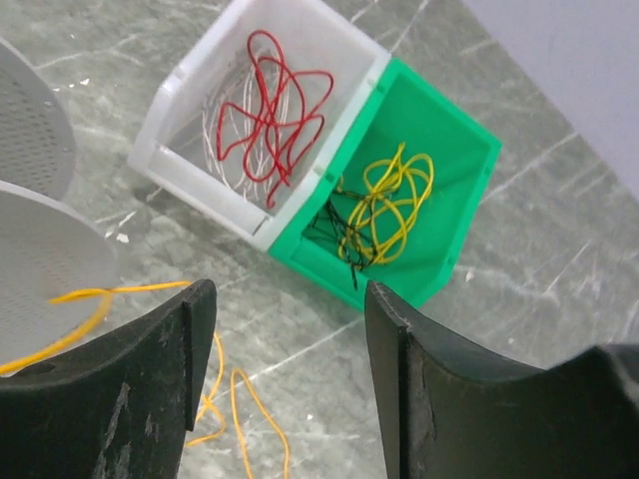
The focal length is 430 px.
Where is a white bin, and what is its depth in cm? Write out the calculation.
Position in the image: (175, 111)
Endpoints: (185, 58), (334, 153)
Size in pixels = sqrt((334 - 185)^2 + (153 - 58)^2) = 177 px
Actual size ≈ 11.9 cm
Distance from the camera = focal length * actual size / size in pixels = 430 * 11.9 / 177 = 28.9 cm
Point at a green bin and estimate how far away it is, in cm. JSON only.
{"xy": [465, 200], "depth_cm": 35.2}
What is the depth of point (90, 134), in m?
0.333
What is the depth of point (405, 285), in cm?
35.3
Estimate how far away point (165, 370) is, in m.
0.098
